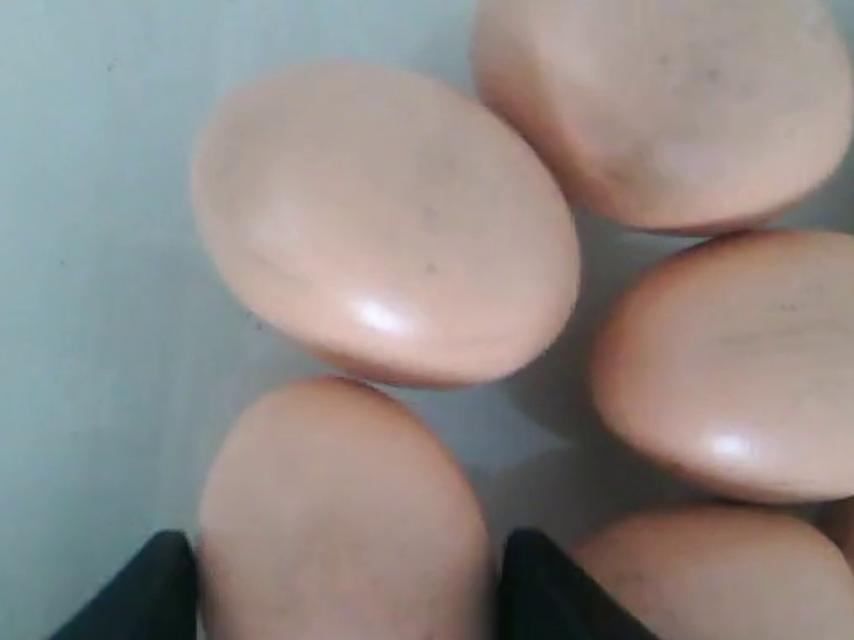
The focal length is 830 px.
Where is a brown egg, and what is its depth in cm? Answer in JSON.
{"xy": [378, 214], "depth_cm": 10.3}
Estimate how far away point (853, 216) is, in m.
0.165
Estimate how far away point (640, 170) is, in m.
0.117
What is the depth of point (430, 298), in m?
0.106
